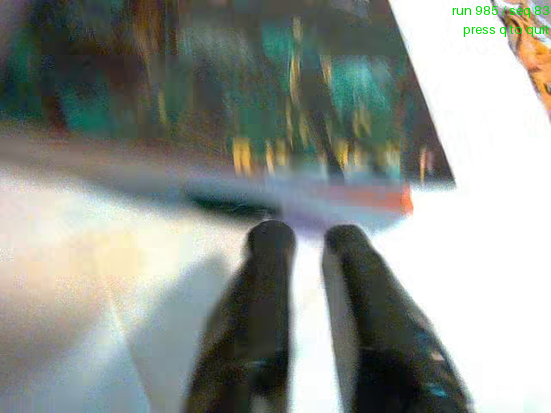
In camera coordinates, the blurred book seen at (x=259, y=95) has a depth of 0.118 m.
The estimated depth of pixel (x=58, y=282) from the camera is 0.099 m.
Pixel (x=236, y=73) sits 0.119 m from the camera.
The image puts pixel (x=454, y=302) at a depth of 0.187 m.
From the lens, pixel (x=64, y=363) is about 0.092 m away.
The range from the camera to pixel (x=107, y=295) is 0.104 m.
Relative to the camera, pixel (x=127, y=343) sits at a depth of 0.103 m.
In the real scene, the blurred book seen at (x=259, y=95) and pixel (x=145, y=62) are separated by 0.038 m, point to point.
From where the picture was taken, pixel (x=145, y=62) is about 0.111 m away.
